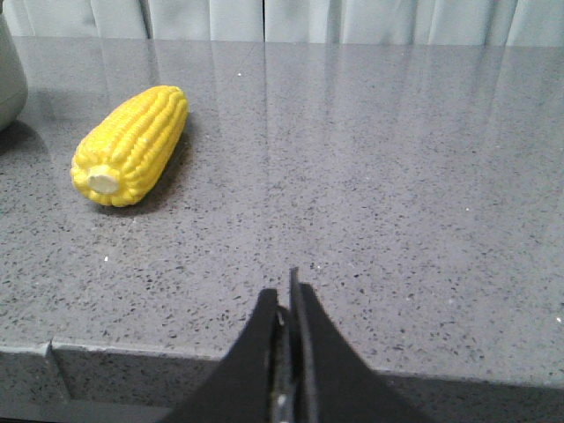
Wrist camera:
<question>how far is the corn seen at column 120, row 160 away from the gripper tips
Measure in mm.</question>
<answer>179</answer>
